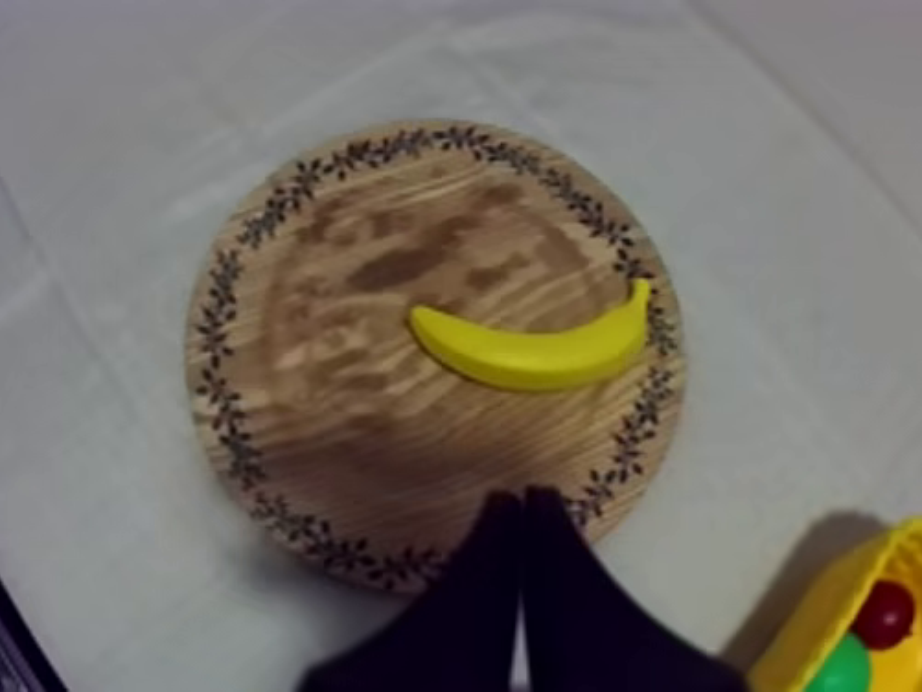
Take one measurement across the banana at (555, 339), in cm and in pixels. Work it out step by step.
Physical size ~ 12.5 cm
Edge pixels: (431, 354), (647, 328)
Size in pixels = sqrt((647 - 431)**2 + (354 - 328)**2) = 218 px
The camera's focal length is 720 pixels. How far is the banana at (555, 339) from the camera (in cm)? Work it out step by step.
Depth = focal length * physical size / size in pixels = 720 * 12.5 / 218 = 41.3 cm
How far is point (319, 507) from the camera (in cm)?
37.3
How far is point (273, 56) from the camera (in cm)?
46.2
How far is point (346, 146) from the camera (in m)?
0.44
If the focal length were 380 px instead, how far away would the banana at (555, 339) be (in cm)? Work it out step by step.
Depth = focal length * physical size / size in pixels = 380 * 12.5 / 218 = 21.8 cm
